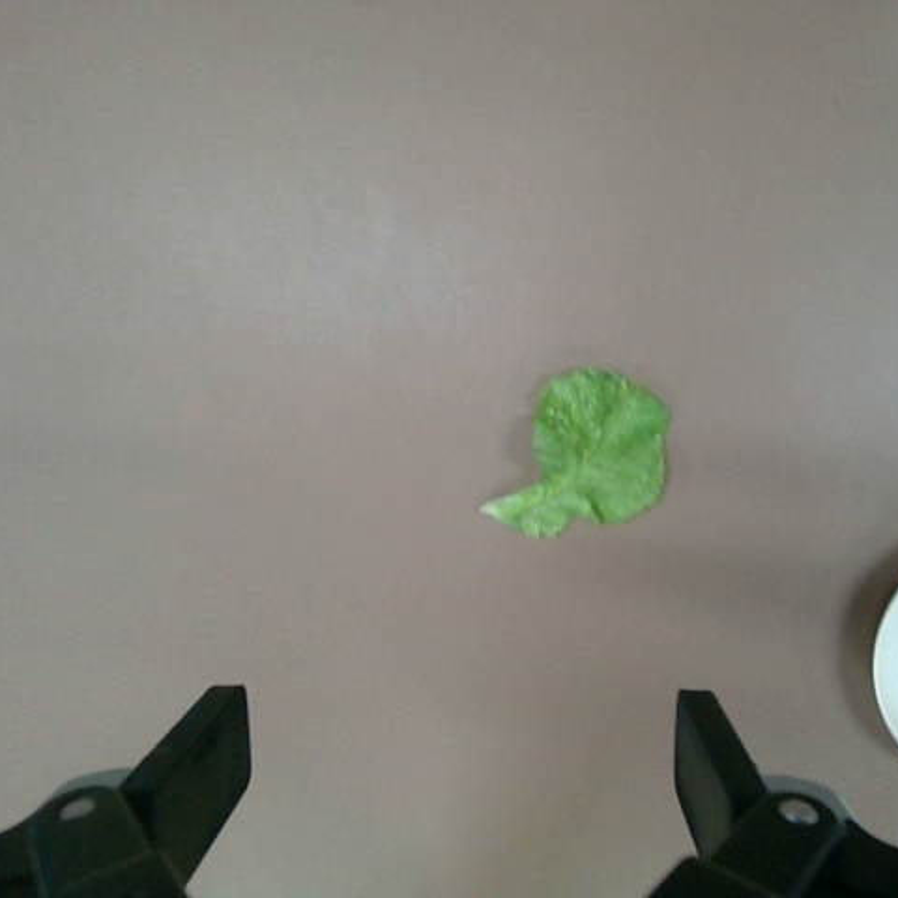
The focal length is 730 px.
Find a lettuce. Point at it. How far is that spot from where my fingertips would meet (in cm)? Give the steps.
Where the fingertips would meet: pixel (461, 731), depth ≈ 16.4 cm
Lettuce: pixel (593, 451), depth ≈ 59.8 cm
Ahead = object depth − fingertip depth = 59.8 − 16.4 = 43.4 cm
Right of the fingertips ≈ 8.2 cm
Down from the fingertips ≈ -6.7 cm
Distance = √(ahead² + right² + down²) = √(43.4² + 8.2² + (-6.7)²) = 44.7 cm
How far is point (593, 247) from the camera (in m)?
0.583
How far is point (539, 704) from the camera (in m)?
0.639
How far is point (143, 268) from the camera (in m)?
0.614
